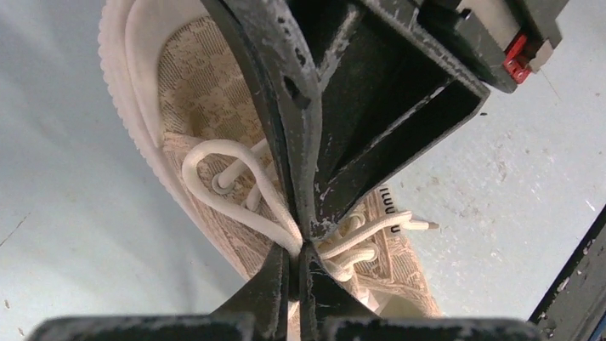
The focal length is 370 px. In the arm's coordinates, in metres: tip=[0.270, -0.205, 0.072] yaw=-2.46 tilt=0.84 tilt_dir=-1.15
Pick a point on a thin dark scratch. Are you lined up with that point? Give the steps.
Thin dark scratch: at (31, 212)
Where the gripper would land if it went straight down: (266, 226)
Error right in the picture ~ -0.117 m
Error up in the picture ~ 0.011 m
Picture right, in the arm's axes = (cos(yaw), sin(yaw)) = (cos(-2.46), sin(-2.46)) = (-0.777, -0.630)
Picture up, in the arm's axes = (-sin(yaw), cos(yaw)) = (0.630, -0.777)
Move = error right * picture right + error up * picture up = -0.117 * (-0.777, -0.630) + 0.011 * (0.630, -0.777) = (0.098, 0.065) m
Goal = tip + move = (0.270, -0.205) + (0.098, 0.065) = (0.368, -0.140) m
Length of the move = sqrt(0.098**2 + 0.065**2) = 0.118 m
Lined up (within 0.02 m)? 0.118 >= 0.02, so no
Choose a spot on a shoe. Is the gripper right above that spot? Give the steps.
Shoe: at (171, 70)
Where the gripper would land if it went straight down: (266, 226)
Error right in the picture ~ -0.047 m
Error up in the picture ~ 0.072 m
Picture right, in the arm's axes = (cos(yaw), sin(yaw)) = (cos(-2.46), sin(-2.46)) = (-0.777, -0.630)
Picture up, in the arm's axes = (-sin(yaw), cos(yaw)) = (0.630, -0.777)
Move = error right * picture right + error up * picture up = -0.047 * (-0.777, -0.630) + 0.072 * (0.630, -0.777) = (0.082, -0.026) m
Goal = tip + move = (0.270, -0.205) + (0.082, -0.026) = (0.352, -0.231) m
Length of the move = sqrt(0.082**2 + (-0.026)**2) = 0.086 m
Lined up (within 0.02 m)? 0.086 >= 0.02, so no
